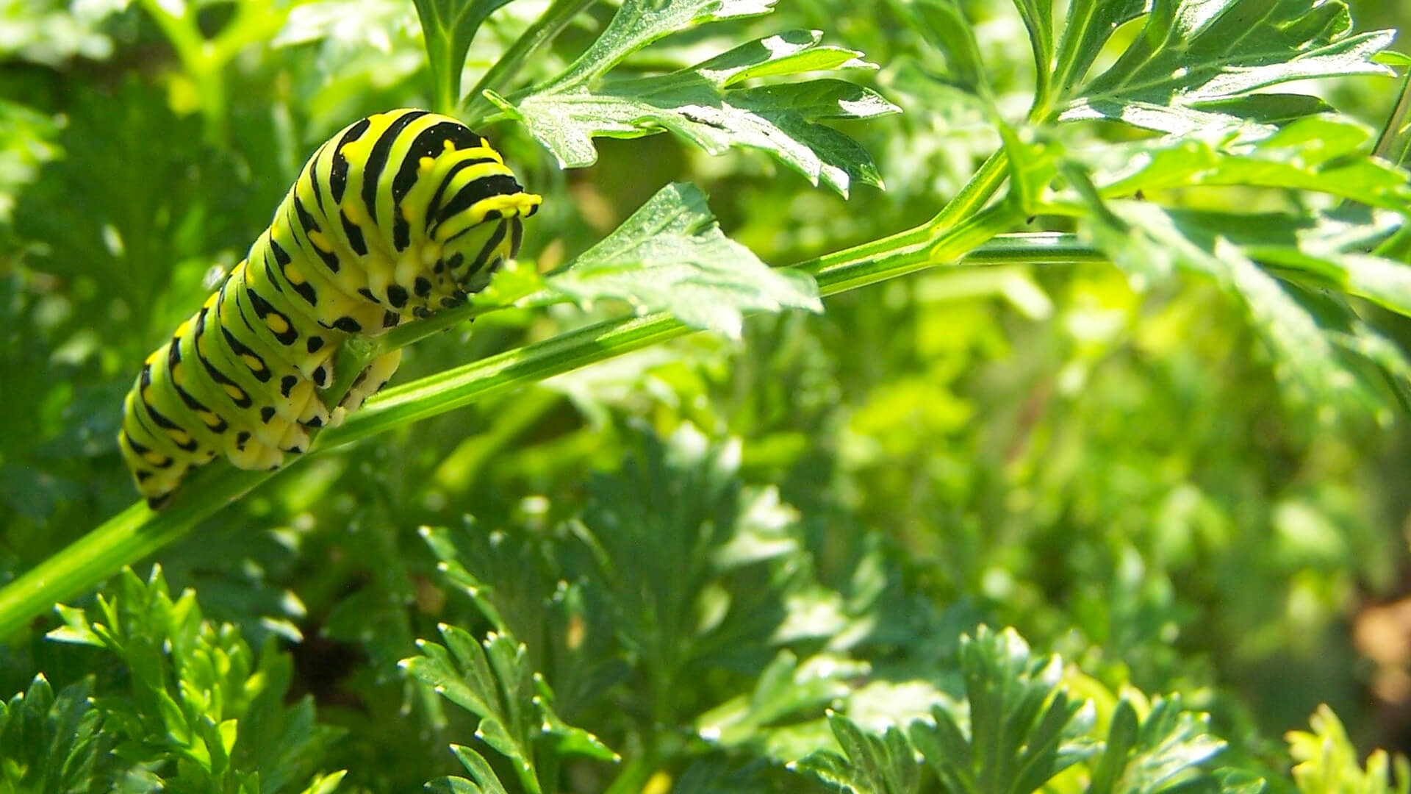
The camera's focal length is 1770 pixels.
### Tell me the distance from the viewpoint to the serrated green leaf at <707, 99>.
Approx. 12.7 cm.

